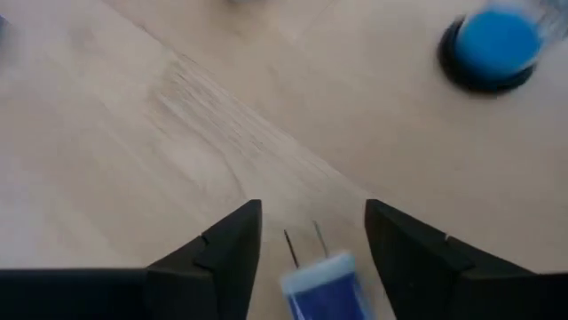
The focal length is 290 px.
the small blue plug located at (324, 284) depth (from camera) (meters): 0.11
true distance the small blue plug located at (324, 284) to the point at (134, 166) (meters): 0.11
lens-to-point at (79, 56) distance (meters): 0.17
